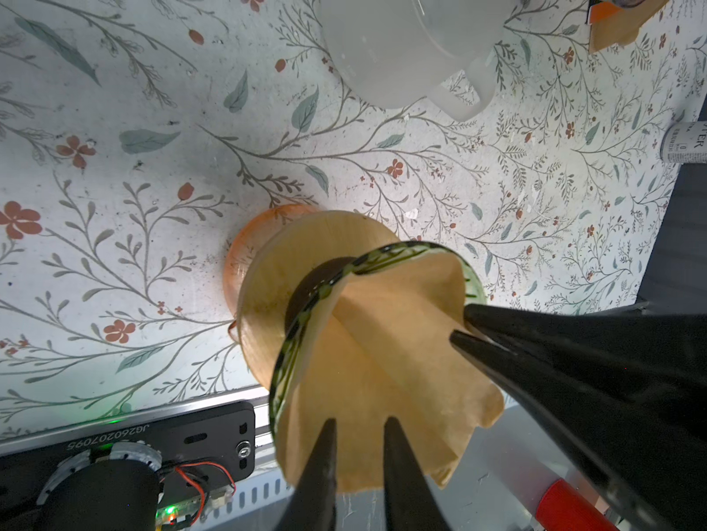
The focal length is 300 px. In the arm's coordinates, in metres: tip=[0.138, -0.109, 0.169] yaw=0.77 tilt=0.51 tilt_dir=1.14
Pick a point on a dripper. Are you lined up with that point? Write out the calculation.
Dripper: at (298, 322)
Going straight down, the gripper lands at: (259, 279)
Offset right in the image: about -0.013 m (measured in the arm's xy plane; from this camera angle, the point appears right of the landing spot)
Offset up in the image: about 0.035 m (measured in the arm's xy plane; from this camera angle, the point appears below the landing spot)
Image right, in the arm's axes = (cos(yaw), sin(yaw)) = (cos(0.77), sin(0.77)) = (0.718, 0.696)
Image up, in the arm's axes = (-sin(yaw), cos(yaw)) = (-0.696, 0.718)
Move = offset right * image right + offset up * image up = -0.013 * (0.718, 0.696) + 0.035 * (-0.696, 0.718) = (-0.034, 0.016) m
Target = tip + move = (0.138, -0.109) + (-0.034, 0.016) = (0.104, -0.093) m
Distance to move = sqrt((-0.034)^2 + 0.016^2) = 0.038 m
Lined up (within 0.02 m)? 0.038 >= 0.02, so no
